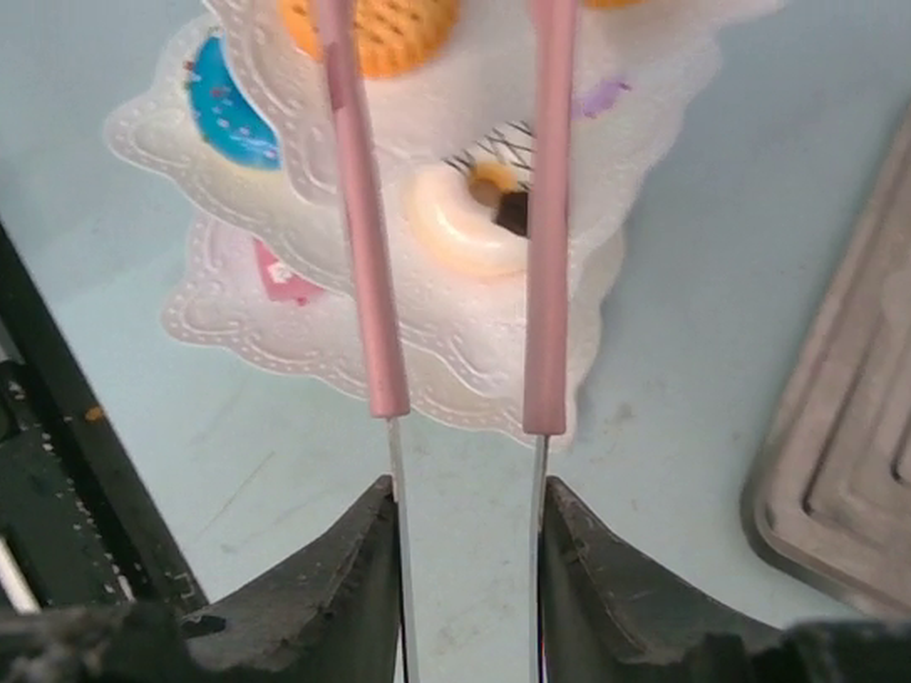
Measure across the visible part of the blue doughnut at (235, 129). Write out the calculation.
True size ≈ 5.0 cm
Edges: (195, 59), (257, 168)
Size in pixels = √((257 − 195)² + (168 − 59)²) = 125 px
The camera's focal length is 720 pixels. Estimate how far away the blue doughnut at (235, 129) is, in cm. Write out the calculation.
Depth = focal length × true size ÷ size in pixels = 720 × 5.0 ÷ 125 = 28.8 cm
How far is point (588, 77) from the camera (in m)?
0.190
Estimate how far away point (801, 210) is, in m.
0.466
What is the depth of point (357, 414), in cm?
43.2
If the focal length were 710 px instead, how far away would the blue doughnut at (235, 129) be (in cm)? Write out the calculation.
Depth = focal length × true size ÷ size in pixels = 710 × 5.0 ÷ 125 = 28.4 cm
